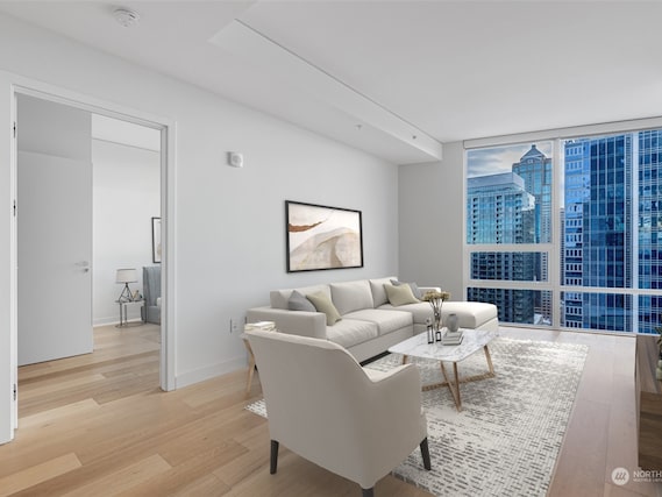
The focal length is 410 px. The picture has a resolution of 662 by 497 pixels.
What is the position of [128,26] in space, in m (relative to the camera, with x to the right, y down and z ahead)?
(-1.28, -1.41, 2.56)

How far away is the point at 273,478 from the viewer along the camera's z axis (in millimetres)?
2035

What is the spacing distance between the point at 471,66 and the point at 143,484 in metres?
3.94

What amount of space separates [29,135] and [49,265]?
1328mm

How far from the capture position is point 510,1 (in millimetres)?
2717

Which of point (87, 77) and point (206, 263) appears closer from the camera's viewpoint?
point (87, 77)

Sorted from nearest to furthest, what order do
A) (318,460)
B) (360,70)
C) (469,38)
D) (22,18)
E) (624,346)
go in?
1. (318,460)
2. (22,18)
3. (469,38)
4. (360,70)
5. (624,346)

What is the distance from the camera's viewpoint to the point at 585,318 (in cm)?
567

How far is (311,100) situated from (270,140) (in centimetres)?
71

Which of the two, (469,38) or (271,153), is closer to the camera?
(469,38)

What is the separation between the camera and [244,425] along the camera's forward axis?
265 cm

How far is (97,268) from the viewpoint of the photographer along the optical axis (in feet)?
20.1

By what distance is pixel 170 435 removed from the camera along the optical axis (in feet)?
8.24

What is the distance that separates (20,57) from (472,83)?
372 cm

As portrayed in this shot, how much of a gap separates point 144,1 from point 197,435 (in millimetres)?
2600

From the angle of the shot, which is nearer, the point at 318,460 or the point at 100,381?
the point at 318,460

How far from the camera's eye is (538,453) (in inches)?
89.5

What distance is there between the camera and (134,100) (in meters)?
3.13

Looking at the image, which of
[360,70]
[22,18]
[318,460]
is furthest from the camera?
[360,70]

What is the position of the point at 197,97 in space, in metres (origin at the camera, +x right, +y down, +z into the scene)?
(-1.19, -1.34, 3.60)

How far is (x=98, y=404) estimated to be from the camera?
302cm

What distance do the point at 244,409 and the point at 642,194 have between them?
5477 mm

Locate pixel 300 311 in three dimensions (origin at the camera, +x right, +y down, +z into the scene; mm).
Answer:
(-282, 581, 3754)
